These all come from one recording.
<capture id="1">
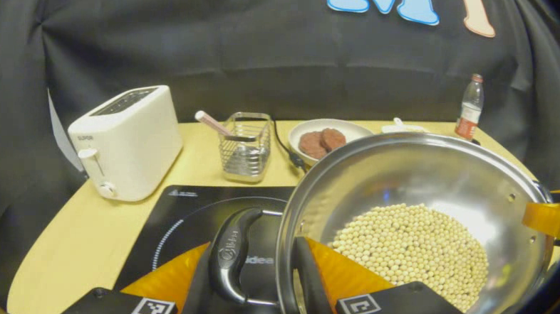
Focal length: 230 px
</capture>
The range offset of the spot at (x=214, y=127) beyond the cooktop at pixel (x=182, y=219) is 4 inches.
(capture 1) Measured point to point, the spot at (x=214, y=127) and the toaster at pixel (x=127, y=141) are 6 inches apart.
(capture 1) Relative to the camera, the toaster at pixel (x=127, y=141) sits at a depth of 12 inches.
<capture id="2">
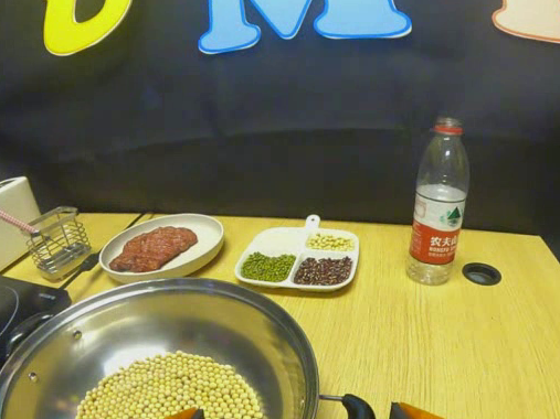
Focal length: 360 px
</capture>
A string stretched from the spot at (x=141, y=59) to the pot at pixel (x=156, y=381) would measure 24 inches.
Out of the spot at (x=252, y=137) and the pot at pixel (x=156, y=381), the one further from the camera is the spot at (x=252, y=137).
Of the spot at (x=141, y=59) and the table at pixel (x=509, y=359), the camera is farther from the spot at (x=141, y=59).
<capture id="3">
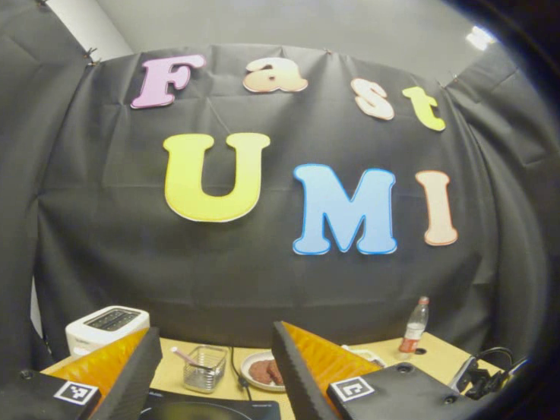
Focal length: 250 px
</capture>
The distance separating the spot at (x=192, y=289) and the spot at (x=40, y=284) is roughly 25 inches.
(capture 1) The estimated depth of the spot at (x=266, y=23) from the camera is 19 inches.
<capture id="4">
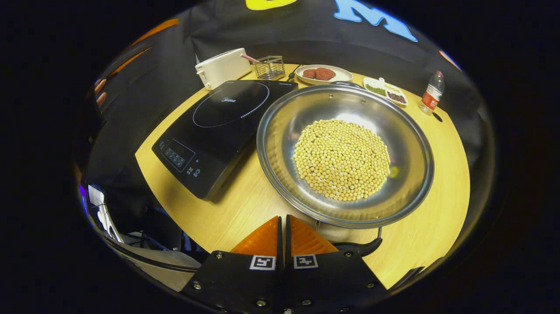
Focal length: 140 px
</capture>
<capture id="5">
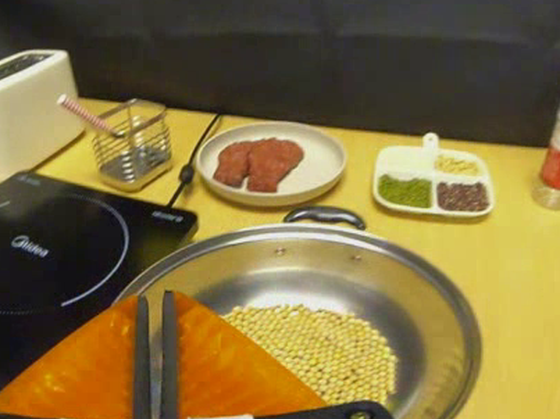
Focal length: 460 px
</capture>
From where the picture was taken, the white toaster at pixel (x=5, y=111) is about 19 inches away.
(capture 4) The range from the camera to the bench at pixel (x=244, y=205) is 8 inches.
